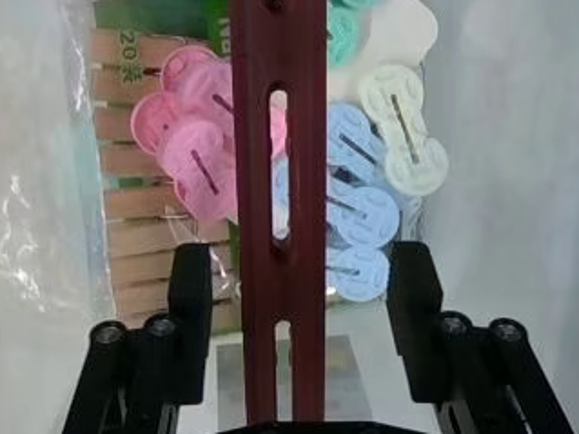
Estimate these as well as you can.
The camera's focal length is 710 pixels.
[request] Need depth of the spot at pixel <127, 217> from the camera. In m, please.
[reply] 0.285 m
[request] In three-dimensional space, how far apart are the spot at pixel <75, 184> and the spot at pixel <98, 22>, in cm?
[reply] 6.8 cm
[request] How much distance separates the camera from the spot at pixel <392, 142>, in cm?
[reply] 28.0 cm
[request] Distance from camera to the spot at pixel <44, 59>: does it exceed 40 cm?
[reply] No
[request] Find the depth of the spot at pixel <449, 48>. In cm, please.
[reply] 30.1 cm
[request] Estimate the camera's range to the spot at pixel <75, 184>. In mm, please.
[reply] 294 mm
